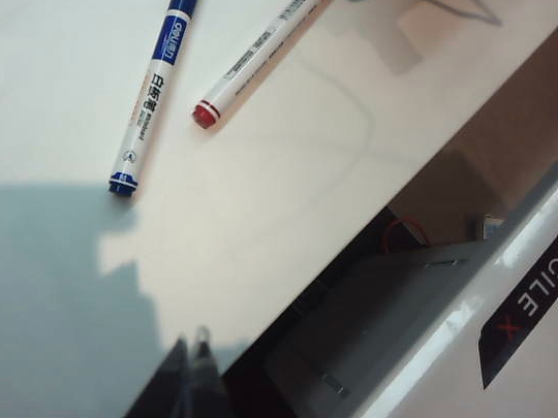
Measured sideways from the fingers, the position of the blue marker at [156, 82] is 3.8 cm to the left.
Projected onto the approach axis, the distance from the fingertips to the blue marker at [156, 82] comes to 19.5 cm.
